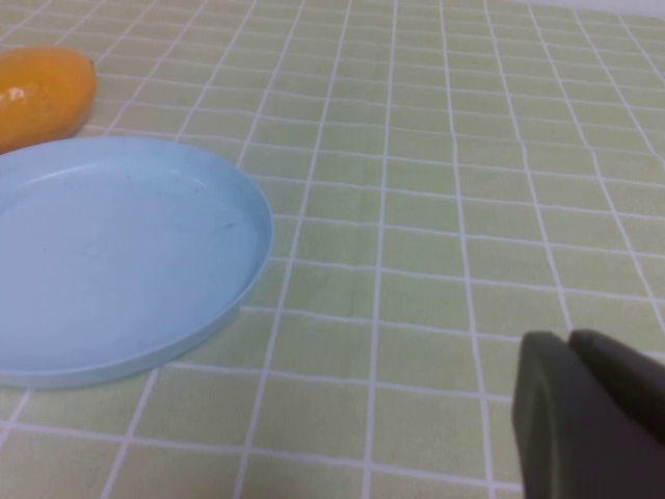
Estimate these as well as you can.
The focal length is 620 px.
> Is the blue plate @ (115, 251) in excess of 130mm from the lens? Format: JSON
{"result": true}
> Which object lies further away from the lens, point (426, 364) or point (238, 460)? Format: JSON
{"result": "point (426, 364)"}
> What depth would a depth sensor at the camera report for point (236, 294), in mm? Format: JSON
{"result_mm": 294}
